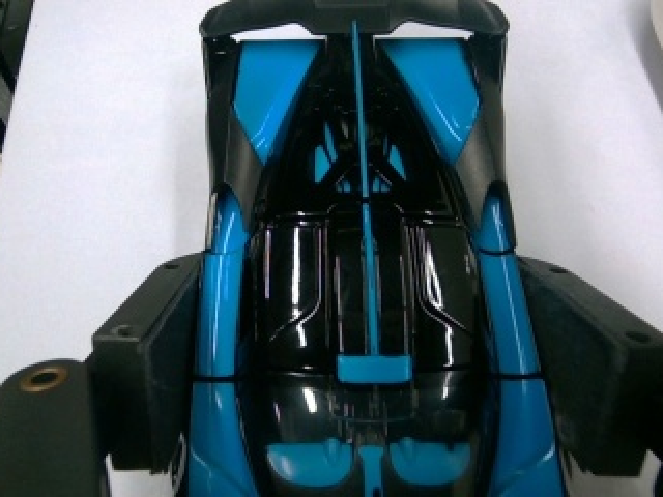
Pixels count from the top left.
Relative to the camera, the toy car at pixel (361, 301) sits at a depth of 2.9in.
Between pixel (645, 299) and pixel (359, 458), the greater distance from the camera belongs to pixel (645, 299).
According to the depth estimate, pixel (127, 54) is 5.6in from the camera.
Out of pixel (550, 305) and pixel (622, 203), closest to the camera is pixel (550, 305).
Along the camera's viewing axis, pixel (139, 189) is 4.8in out.
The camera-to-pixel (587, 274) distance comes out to 4.5in.
